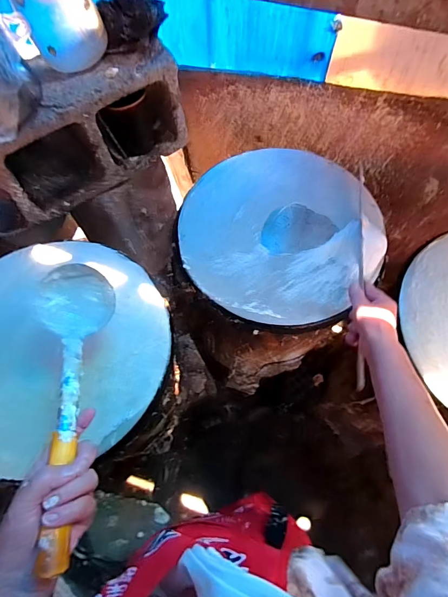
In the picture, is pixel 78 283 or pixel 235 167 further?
pixel 235 167

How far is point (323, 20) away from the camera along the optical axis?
0.678 metres

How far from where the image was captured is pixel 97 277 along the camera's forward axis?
0.499 meters

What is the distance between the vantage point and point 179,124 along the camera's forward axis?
0.755 m

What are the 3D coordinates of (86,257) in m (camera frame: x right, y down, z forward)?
(-0.242, -0.073, 0.628)

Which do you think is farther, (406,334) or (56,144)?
(56,144)

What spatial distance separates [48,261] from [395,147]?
79.3 centimetres

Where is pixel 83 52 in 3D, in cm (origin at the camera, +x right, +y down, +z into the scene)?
(-23.7, -41.6, 60.4)

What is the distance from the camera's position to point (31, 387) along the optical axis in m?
0.559

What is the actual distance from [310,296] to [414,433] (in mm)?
280

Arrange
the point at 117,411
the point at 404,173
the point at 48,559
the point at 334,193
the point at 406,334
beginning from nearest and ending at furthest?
1. the point at 48,559
2. the point at 117,411
3. the point at 406,334
4. the point at 334,193
5. the point at 404,173

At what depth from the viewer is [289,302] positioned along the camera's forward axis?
609 millimetres

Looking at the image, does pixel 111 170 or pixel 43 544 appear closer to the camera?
pixel 43 544

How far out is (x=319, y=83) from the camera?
771 millimetres

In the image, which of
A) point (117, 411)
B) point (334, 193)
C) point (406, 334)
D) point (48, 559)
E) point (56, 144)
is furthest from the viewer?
point (56, 144)

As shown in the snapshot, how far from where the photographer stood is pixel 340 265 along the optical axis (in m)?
0.633

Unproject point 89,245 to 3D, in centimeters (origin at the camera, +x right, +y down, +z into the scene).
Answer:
(-24.1, -9.6, 64.1)

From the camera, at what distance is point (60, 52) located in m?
0.589

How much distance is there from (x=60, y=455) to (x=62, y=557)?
0.285 ft

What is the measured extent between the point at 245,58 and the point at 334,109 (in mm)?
227

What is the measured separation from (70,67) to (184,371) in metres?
0.717

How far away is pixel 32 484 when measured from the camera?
323 millimetres

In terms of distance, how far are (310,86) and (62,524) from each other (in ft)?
2.863
